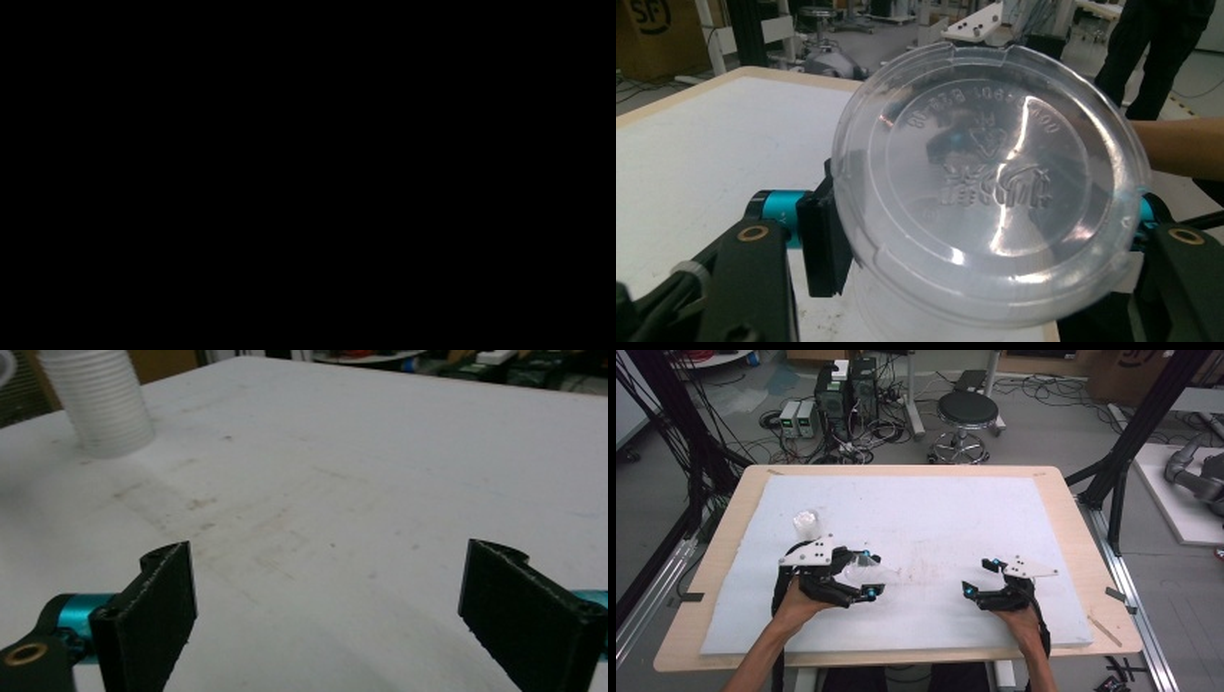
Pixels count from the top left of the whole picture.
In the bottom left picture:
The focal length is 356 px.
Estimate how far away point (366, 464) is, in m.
0.267
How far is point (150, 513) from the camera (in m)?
0.249
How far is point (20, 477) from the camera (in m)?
0.322
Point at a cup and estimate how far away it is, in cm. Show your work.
Pixel: (108, 399)
Edge pixels: (66, 411), (136, 376)
Size in the image = √((136 − 66)² + (411 − 376)²) = 78 px
True size ≈ 7.0 cm
Depth = focal length × true size ÷ size in the image = 356 × 7.0 ÷ 78 = 31.9 cm
